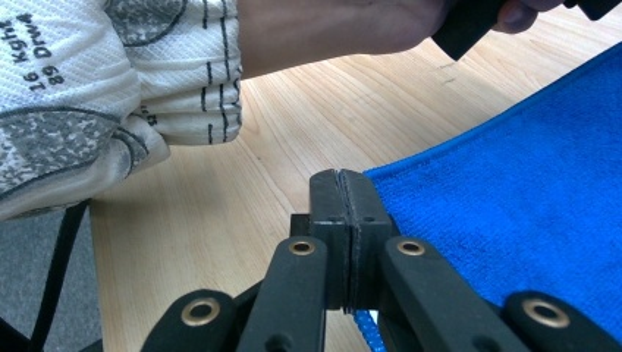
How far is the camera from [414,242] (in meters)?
0.072

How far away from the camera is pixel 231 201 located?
21.1 centimetres

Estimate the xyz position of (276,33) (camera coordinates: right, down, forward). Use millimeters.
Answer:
(-16, -67, 150)

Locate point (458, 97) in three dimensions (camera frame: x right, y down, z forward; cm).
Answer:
(12.4, -6.5, 26.6)

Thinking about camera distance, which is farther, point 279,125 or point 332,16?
point 279,125

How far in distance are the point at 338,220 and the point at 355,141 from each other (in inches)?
6.56

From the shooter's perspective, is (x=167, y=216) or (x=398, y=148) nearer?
(x=167, y=216)

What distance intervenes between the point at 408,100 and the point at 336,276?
22.1cm

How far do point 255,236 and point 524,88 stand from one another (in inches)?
9.92

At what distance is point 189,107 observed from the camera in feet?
0.493

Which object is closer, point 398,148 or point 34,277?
point 398,148

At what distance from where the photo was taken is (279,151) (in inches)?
9.38

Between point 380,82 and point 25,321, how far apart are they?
1.047 meters

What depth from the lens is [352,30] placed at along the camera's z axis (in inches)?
6.28

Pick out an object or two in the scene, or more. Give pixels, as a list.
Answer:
- patterned white sleeve [110, 81]

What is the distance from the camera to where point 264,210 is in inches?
8.03

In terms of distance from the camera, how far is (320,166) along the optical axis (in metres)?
0.226

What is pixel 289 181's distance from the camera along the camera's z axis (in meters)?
0.219
